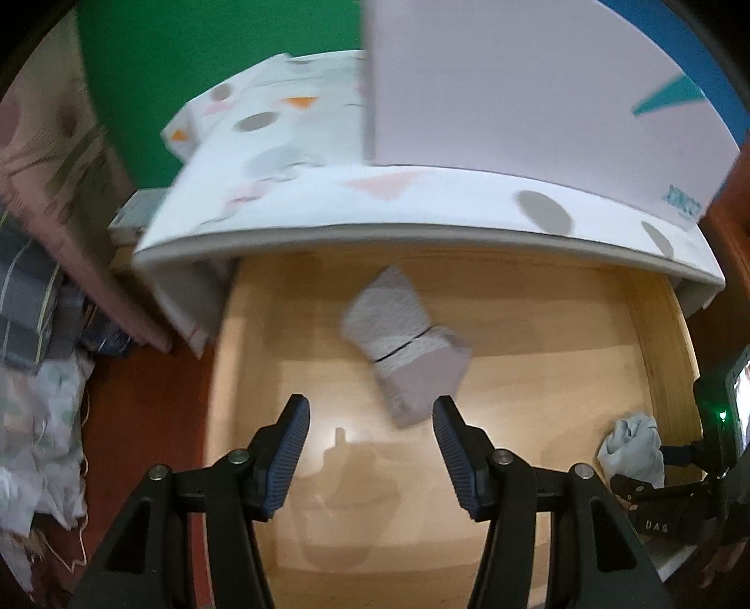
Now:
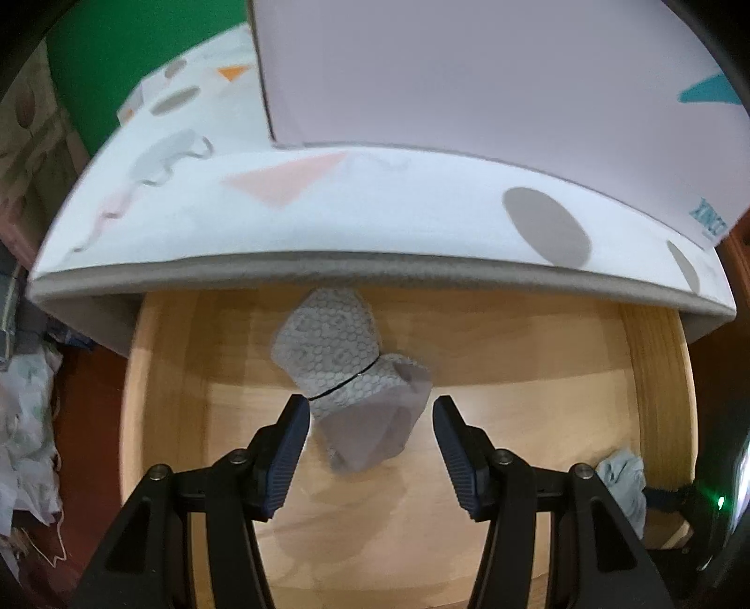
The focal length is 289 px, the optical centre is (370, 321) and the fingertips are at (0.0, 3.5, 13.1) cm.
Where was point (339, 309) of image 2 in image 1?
[401, 289]
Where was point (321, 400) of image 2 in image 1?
[388, 359]
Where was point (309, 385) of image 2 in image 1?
[377, 348]
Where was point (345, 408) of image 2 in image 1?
[407, 365]
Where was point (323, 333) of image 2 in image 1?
[388, 306]
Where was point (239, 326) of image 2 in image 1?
[305, 313]
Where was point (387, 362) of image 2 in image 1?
[438, 331]
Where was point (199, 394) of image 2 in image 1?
[274, 369]
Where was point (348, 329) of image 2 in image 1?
[408, 303]
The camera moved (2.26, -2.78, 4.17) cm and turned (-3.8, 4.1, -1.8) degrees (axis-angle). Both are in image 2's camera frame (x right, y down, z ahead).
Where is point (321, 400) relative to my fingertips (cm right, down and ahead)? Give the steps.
Match in image 1: (388, 359)
Lens distortion: small
With the camera's turn undone = (388, 359) rotated by (3.8, -4.1, 1.8) degrees = (366, 340)
Shift in y = 340 - 400 = -60 px
Pixels from centre = 340 - 321 = 19 px
Depth = (focal length · move down - pixels from centre · move ahead) / shift = (289 · (-2.78) - 19 · 4.17) / (-60) = (-803.42 - 79.23) / (-60) = -882.65 / (-60) = 14.7 cm
Right of the camera ≈ -2.6 cm
Down from the camera ≈ 4.2 cm
From the fingertips = (right, down, depth) - fingertips = (-2.6, 4.2, 14.7) - (0.0, 3.5, 13.1) = (-2.6, 0.7, 1.6) cm
Is that point where the fingertips would close? maybe
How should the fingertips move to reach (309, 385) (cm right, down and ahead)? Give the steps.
Match in image 1: (377, 348)
Lens distortion: small
With the camera's turn undone = (377, 348) rotated by (3.8, -4.1, 1.8) degrees = (356, 329)
Shift in y = 329 - 385 = -56 px
Pixels from centre = 329 - 321 = 8 px
Depth = (focal length · move down - pixels from centre · move ahead) / shift = (289 · (-2.78) - 8 · 4.17) / (-56) = (-803.42 - 33.36) / (-56) = -836.78 / (-56) = 14.9 cm
Right of the camera ≈ -3.3 cm
Down from the camera ≈ 3.4 cm
From the fingertips = (right, down, depth) - fingertips = (-3.3, 3.4, 14.9) - (0.0, 3.5, 13.1) = (-3.3, -0.1, 1.8) cm
Is that point where the fingertips would close? no
